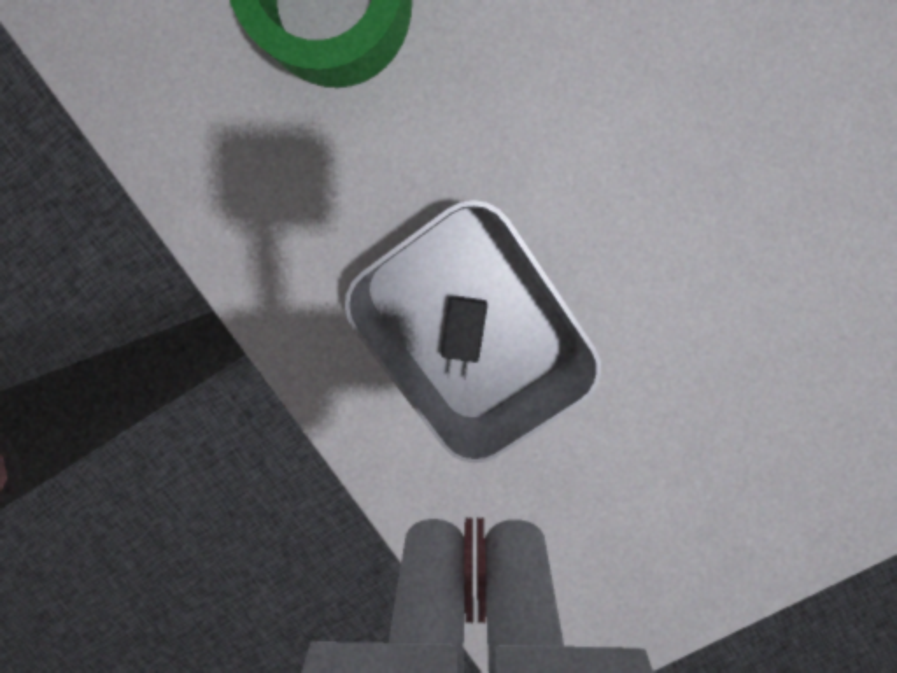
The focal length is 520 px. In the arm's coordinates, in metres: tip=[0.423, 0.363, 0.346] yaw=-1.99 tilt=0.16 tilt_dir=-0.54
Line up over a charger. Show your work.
Charger: at (463, 330)
Going straight down, the gripper lands at: (465, 314)
Error right in the picture ≈ -0.001 m
Error up in the picture ≈ -0.012 m
Picture right, in the arm's axes = (cos(yaw), sin(yaw)) = (cos(-1.99), sin(-1.99)) = (-0.407, -0.913)
Picture up, in the arm's axes = (-sin(yaw), cos(yaw)) = (0.913, -0.407)
Move = error right · picture right + error up · picture up = -0.001 · (-0.407, -0.913) + (-0.012) · (0.913, -0.407) = (-0.011, 0.006) m
New position = tip + move = (0.423, 0.363) + (-0.011, 0.006) = (0.412, 0.369) m
Length of the move = √((-0.011)² + 0.006²) = 0.013 m
Lined up before the move (within 0.02 m)? 0.013 < 0.02, so yes
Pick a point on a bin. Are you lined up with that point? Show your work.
Bin: at (514, 342)
Going straight down, the gripper lands at: (465, 314)
Error right in the picture ≈ 0.038 m
Error up in the picture ≈ -0.026 m
Picture right, in the arm's axes = (cos(yaw), sin(yaw)) = (cos(-1.99), sin(-1.99)) = (-0.407, -0.913)
Picture up, in the arm's axes = (-sin(yaw), cos(yaw)) = (0.913, -0.407)
Move = error right · picture right + error up · picture up = 0.038 · (-0.407, -0.913) + (-0.026) · (0.913, -0.407) = (-0.039, -0.024) m
New position = tip + move = (0.423, 0.363) + (-0.039, -0.024) = (0.384, 0.339) m
Length of the move = √((-0.039)² + (-0.024)²) = 0.046 m
Lined up (within 0.02 m)? 0.046 ≥ 0.02, so no
